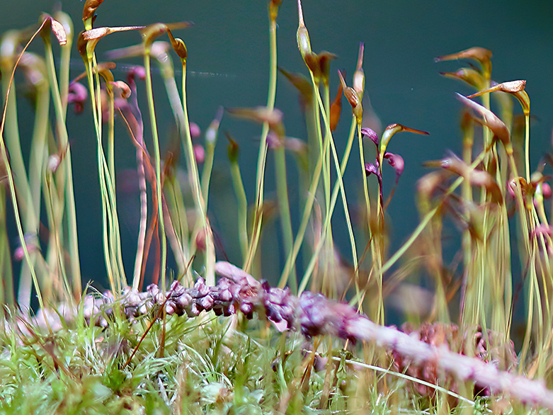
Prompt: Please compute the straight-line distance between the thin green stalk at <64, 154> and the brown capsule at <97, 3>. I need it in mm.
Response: about 11 mm

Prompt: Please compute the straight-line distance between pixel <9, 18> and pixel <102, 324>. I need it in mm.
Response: about 34 mm

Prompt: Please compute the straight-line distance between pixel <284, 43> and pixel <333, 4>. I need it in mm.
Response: about 6 mm

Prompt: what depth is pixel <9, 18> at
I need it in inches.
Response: about 2 in

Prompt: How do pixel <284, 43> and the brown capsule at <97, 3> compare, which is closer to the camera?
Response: the brown capsule at <97, 3>

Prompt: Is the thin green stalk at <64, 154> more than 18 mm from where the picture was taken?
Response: yep

